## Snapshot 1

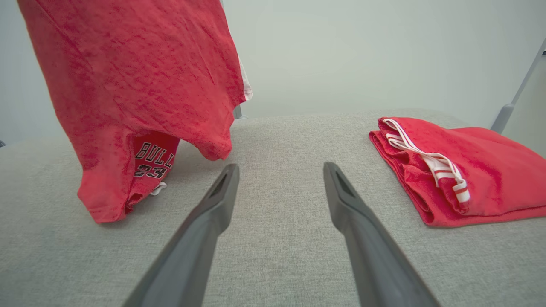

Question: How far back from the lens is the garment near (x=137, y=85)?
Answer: 18.5 centimetres

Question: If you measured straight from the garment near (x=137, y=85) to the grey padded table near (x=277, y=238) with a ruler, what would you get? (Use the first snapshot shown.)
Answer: 19.0 centimetres

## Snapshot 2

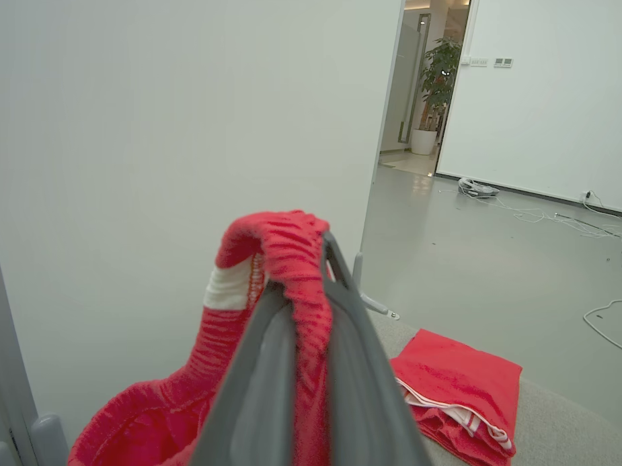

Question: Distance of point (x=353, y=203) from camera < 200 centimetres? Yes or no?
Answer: yes

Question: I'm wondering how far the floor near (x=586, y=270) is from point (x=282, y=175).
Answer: 200.6 centimetres

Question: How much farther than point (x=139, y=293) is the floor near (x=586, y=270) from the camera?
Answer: 131.1 centimetres

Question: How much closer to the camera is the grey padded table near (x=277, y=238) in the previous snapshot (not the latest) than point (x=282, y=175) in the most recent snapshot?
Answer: 55.5 centimetres

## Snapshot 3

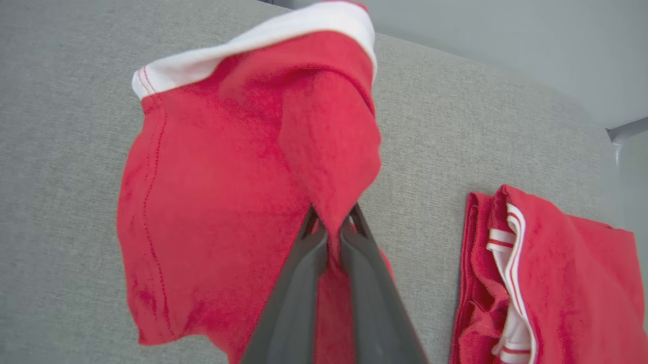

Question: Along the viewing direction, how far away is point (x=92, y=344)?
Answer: 15.9 centimetres

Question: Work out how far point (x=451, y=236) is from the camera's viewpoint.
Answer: 21.2 centimetres

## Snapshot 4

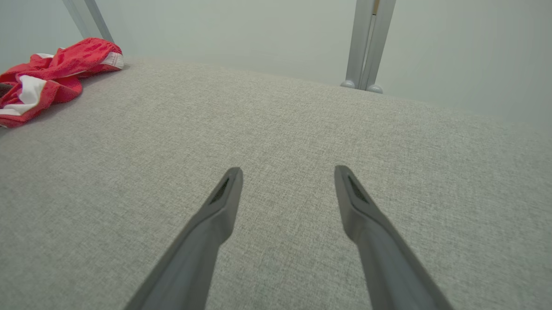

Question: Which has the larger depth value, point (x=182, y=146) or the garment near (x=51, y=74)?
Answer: the garment near (x=51, y=74)

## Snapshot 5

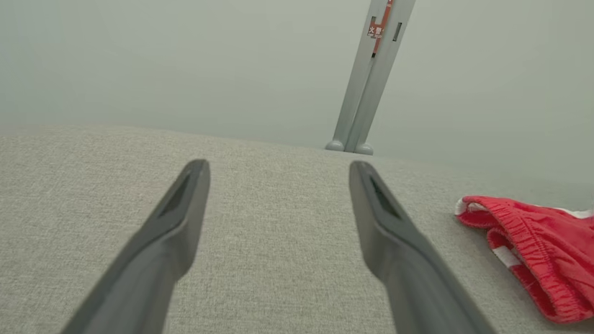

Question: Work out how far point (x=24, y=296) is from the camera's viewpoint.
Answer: 20.0 centimetres

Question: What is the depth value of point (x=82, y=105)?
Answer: 67.6 centimetres

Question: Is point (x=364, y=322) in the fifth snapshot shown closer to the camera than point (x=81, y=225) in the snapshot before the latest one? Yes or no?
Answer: no

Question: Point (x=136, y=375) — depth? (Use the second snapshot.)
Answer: 61.1 centimetres

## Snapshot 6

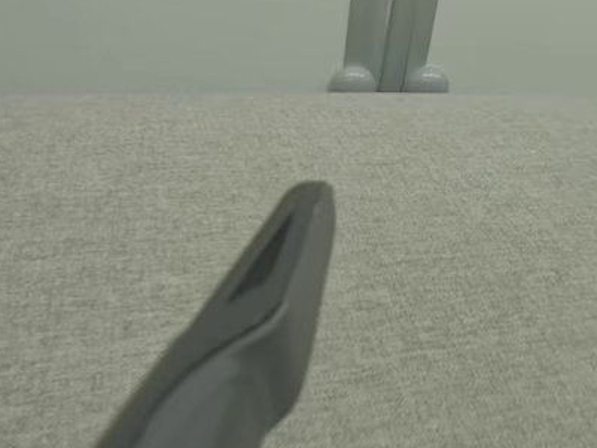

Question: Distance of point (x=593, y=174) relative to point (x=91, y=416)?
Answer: 18.6 centimetres

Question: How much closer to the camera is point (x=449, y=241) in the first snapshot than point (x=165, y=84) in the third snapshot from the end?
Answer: 14.3 centimetres

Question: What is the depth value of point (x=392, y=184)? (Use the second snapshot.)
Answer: 336.2 centimetres

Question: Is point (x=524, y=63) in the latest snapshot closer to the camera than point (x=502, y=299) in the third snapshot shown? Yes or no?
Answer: no

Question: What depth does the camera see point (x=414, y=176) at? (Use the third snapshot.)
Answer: 21.8 centimetres

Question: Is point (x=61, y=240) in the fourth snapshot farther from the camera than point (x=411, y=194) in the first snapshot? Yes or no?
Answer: no

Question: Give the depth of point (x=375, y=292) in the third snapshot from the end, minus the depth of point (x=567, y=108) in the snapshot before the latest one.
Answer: -71.8 centimetres

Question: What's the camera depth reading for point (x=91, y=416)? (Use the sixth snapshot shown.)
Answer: 16.5 centimetres

